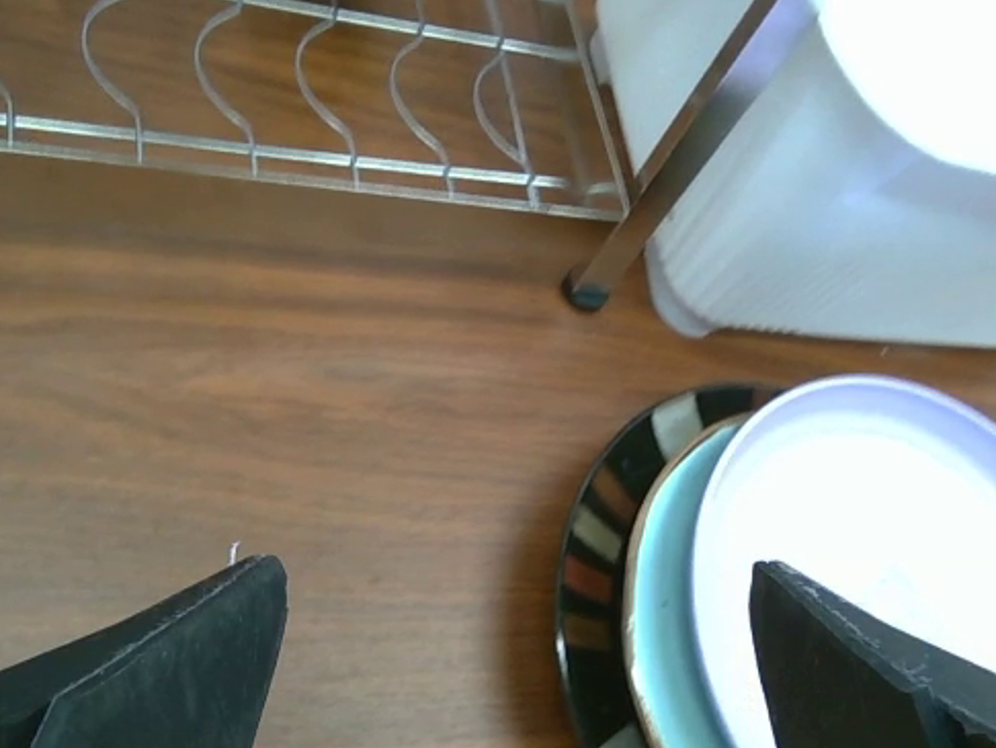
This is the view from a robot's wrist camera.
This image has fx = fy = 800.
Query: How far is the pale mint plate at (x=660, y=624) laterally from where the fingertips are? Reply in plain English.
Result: About 4cm right, I think.
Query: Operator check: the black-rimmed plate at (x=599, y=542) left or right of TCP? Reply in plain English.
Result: Right, judging by the image.
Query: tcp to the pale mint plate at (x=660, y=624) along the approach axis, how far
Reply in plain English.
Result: I'd say 5cm.
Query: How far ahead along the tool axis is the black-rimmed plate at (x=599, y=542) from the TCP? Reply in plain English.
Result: 9cm or so.
